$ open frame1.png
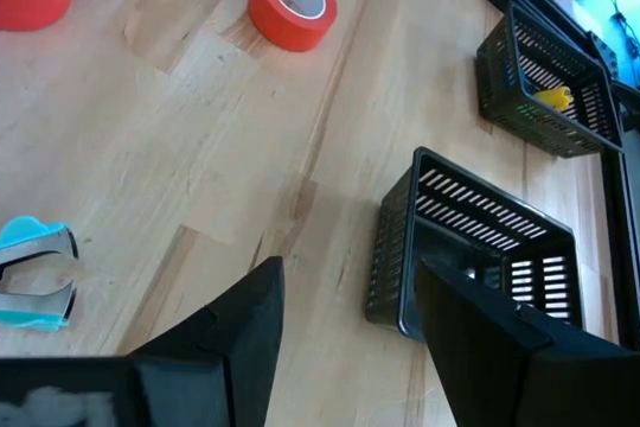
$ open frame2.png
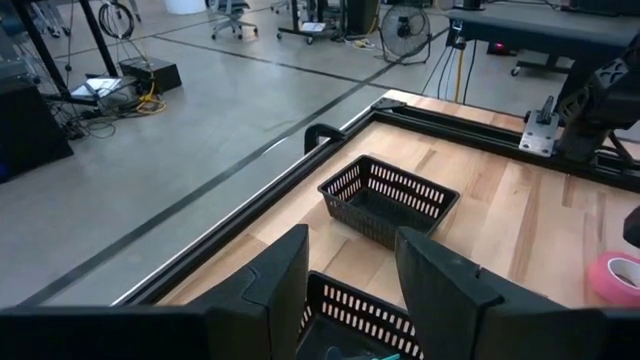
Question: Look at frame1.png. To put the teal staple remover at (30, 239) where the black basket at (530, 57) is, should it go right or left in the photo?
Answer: right

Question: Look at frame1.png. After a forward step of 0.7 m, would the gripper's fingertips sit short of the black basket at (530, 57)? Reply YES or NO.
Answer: NO

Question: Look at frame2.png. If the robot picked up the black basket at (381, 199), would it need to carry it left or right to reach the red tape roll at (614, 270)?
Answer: right

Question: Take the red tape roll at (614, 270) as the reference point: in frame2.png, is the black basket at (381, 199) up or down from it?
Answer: up

